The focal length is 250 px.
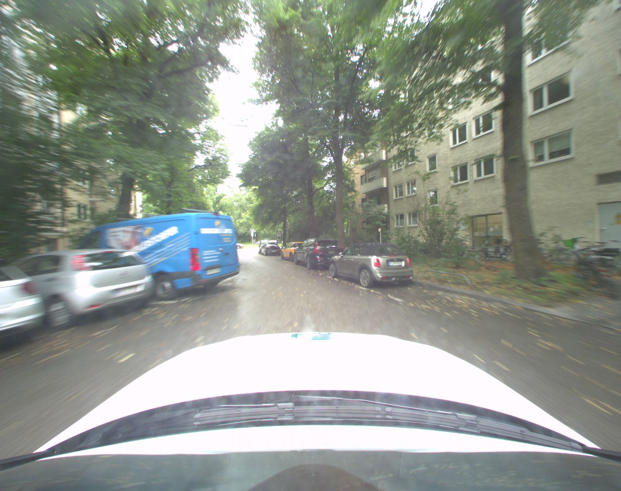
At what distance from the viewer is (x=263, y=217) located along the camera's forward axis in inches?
1248

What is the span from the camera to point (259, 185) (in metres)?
21.9

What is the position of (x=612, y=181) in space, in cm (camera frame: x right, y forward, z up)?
(1315, 1095, 275)

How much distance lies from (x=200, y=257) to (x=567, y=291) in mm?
9022

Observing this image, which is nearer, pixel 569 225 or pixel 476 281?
pixel 476 281

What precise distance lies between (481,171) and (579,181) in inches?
215

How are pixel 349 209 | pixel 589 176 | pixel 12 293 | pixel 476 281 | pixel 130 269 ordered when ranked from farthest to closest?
pixel 349 209, pixel 589 176, pixel 476 281, pixel 130 269, pixel 12 293

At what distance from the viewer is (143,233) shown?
22.7 feet

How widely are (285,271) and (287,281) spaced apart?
2928 millimetres

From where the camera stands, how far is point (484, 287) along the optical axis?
690 cm

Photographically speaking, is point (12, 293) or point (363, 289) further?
point (363, 289)

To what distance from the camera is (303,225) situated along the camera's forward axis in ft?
91.8

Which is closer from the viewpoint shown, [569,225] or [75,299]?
[75,299]

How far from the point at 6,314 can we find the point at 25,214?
5.62 m

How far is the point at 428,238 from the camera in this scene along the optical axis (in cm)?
1451

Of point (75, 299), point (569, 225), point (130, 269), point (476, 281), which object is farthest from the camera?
point (569, 225)

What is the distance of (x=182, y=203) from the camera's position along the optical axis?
79.2 feet

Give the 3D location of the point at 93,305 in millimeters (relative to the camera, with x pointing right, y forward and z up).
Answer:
(-4159, 4796, -1131)

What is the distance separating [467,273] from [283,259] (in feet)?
44.8

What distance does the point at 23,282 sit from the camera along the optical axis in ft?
12.7

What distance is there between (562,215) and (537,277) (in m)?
9.34

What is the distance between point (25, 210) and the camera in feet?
23.3

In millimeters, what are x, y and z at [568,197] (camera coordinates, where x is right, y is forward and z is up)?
(12634, 12311, 2344)
